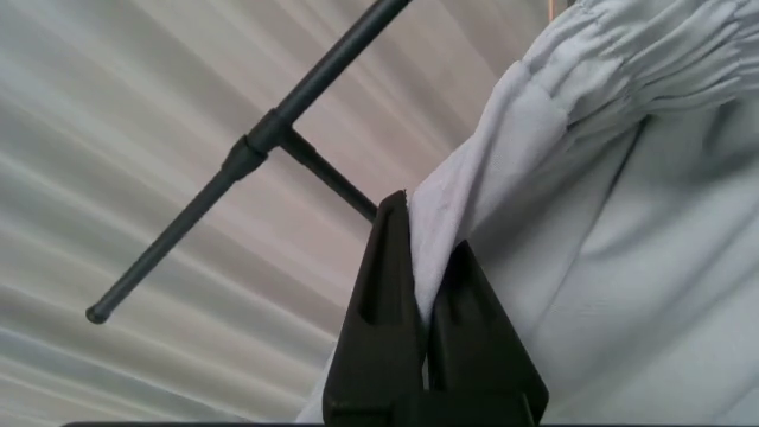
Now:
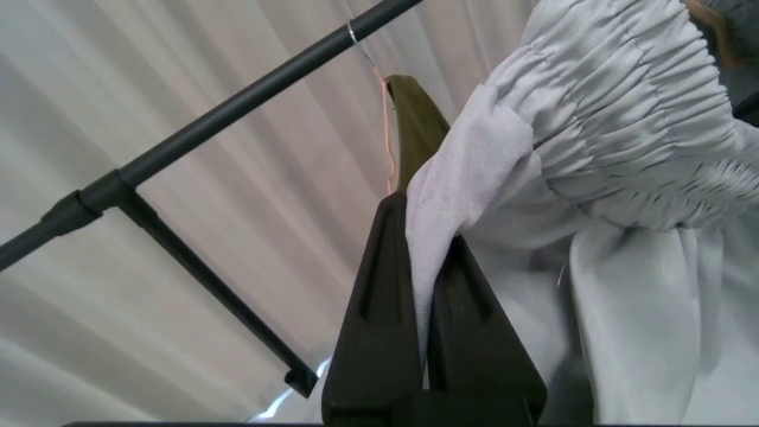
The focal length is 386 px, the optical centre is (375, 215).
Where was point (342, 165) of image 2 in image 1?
[476, 76]
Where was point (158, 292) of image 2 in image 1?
[315, 227]
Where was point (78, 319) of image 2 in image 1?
[258, 254]
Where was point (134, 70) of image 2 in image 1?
[260, 15]
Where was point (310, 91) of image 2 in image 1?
out of view
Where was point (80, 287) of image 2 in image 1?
[254, 227]
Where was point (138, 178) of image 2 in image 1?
[293, 114]
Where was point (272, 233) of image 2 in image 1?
[409, 160]
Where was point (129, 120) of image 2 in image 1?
[265, 67]
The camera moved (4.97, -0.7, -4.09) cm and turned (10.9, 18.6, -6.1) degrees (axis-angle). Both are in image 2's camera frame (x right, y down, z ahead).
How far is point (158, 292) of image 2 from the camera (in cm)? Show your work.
Same point in image 1: (315, 227)
Lens distortion: small
With the camera's turn undone = (315, 227) rotated by (-10.9, -18.6, 6.1) degrees = (166, 293)
Shift in x = 166 - 158 = 8 px, too small to triangulate
Estimated depth ≈ 112.9 cm
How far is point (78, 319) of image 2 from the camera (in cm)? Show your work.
Same point in image 1: (258, 254)
Lens distortion: small
With the camera's turn undone = (258, 254) rotated by (-10.9, -18.6, 6.1) degrees = (82, 322)
Shift in x = 82 - 78 = 4 px, too small to triangulate
Estimated depth ≈ 105.1 cm
